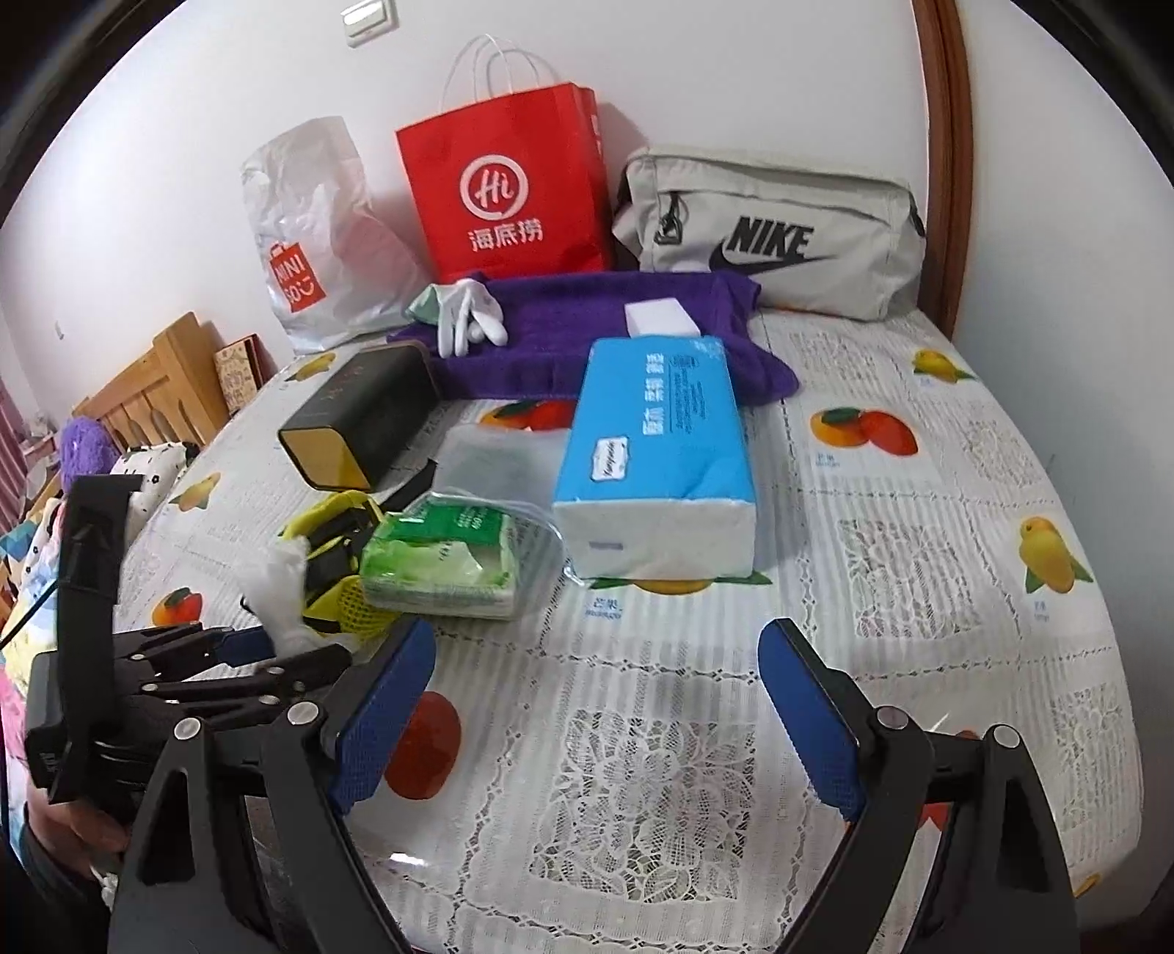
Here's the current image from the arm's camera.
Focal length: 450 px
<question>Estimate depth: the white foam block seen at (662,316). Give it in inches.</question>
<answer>14</answer>
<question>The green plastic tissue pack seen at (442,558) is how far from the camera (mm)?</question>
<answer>194</answer>
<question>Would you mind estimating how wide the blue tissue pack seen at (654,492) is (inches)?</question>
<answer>3</answer>
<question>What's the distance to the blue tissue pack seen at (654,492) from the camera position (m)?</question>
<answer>0.18</answer>
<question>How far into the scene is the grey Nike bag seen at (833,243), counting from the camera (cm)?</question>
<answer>37</answer>
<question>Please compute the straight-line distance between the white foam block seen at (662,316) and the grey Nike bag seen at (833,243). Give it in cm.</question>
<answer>22</answer>
